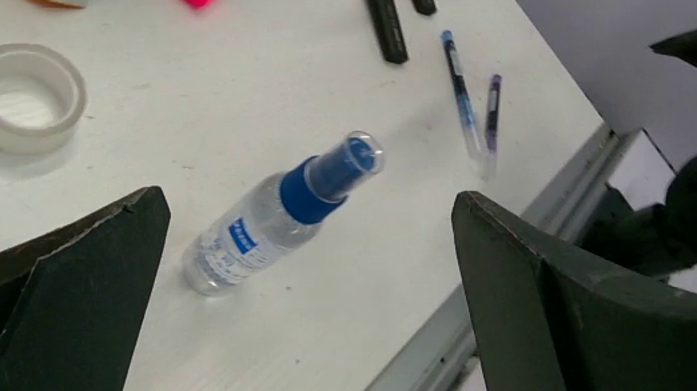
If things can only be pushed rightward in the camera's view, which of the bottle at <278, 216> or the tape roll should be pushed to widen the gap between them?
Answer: The bottle
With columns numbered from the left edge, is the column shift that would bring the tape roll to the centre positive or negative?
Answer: Positive
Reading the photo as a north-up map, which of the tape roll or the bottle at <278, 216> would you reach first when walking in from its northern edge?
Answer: The tape roll
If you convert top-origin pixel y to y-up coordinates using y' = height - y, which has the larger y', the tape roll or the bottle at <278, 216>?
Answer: The tape roll
